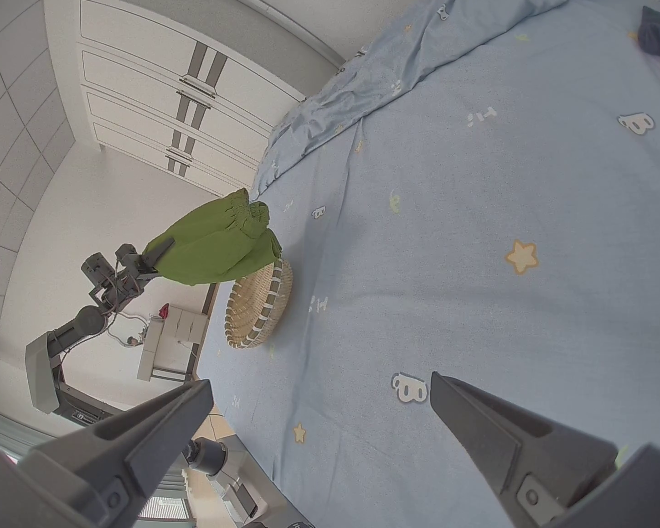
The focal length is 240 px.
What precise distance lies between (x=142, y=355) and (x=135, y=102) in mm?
2859

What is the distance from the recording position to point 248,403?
1.727 ft

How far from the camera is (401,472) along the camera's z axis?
0.215m

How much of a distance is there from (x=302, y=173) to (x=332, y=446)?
75.9cm

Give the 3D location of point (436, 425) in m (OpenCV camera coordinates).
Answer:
(0.120, 0.175, 0.216)

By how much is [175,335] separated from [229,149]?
2.492 m

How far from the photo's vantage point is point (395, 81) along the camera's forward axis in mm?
483

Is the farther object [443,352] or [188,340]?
[188,340]

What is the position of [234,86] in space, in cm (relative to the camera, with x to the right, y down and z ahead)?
(-52.0, -99.8, 107.3)

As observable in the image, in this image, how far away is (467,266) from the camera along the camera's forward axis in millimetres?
262

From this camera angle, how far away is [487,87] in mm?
301

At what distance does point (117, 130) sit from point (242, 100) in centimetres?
130.8

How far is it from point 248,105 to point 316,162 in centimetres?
89.2

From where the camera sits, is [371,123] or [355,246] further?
[371,123]

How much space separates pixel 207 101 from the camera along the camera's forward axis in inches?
46.15

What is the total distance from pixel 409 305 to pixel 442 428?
0.508ft

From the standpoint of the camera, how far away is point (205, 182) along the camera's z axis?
82.02 inches

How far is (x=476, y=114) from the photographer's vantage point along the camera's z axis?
308mm

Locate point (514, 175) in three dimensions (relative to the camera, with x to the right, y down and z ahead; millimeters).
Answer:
(231, -110, 242)

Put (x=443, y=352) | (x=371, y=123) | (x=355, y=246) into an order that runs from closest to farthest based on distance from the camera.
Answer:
(x=443, y=352), (x=355, y=246), (x=371, y=123)

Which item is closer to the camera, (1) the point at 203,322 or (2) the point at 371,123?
(2) the point at 371,123

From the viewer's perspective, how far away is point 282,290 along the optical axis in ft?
1.581

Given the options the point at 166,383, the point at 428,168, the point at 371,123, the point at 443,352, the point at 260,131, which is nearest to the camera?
the point at 443,352
